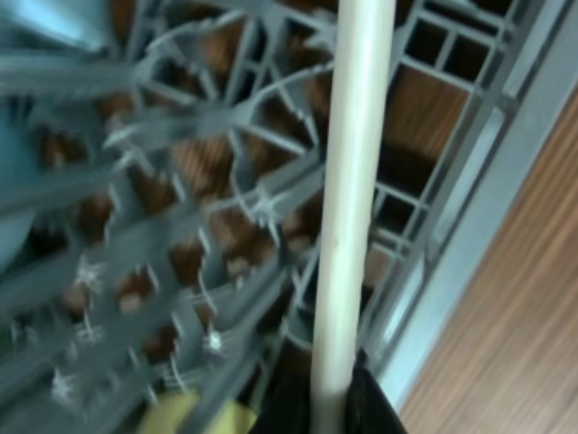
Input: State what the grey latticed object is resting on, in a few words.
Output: A brown wooden surface
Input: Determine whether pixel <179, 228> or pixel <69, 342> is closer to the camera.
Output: Pixel <179, 228>
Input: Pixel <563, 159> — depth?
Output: 8.1 in
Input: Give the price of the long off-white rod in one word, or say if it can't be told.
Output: Unknown
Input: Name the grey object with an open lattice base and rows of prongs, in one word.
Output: Rack
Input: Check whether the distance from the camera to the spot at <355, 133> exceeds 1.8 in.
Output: Yes
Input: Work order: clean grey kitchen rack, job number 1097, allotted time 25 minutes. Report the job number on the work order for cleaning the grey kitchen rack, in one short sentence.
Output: The job number is 1097.
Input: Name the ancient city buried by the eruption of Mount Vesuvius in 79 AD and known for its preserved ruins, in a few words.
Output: Pompeii, in Italy
